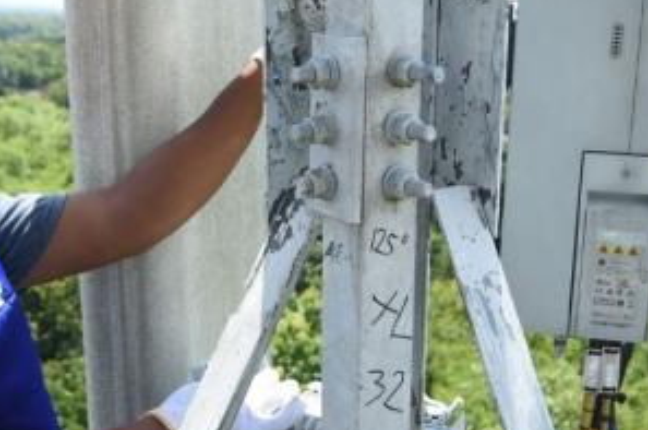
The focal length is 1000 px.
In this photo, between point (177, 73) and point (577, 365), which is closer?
point (177, 73)

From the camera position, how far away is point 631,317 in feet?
6.38

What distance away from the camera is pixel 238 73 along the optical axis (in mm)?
2123

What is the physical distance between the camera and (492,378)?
4.24 feet

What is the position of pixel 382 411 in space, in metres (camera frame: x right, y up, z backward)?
(0.08, -0.25, -1.31)

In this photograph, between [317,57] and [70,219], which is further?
[70,219]

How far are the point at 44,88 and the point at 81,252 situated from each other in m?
55.8

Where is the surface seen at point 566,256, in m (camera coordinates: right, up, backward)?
(0.47, -0.08, -1.96)

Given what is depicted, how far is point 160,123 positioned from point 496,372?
39.5 inches

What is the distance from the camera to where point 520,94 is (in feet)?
6.08

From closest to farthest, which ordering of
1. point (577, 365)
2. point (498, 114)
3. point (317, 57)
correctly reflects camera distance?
point (317, 57), point (498, 114), point (577, 365)

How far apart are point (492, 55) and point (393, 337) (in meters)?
0.43

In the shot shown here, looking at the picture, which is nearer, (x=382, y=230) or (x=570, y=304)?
(x=382, y=230)

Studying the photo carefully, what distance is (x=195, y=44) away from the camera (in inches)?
80.6

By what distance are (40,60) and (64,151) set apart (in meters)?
44.7

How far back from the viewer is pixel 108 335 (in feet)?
6.84

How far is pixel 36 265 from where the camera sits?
79.1 inches

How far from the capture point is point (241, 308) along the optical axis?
1.39m

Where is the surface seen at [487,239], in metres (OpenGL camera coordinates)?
(0.22, -0.03, -1.37)

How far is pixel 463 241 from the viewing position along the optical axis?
53.0 inches

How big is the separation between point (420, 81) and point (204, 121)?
913 mm

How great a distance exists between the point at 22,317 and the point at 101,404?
0.34 metres

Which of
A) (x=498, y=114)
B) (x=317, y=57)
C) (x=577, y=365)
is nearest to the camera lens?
(x=317, y=57)
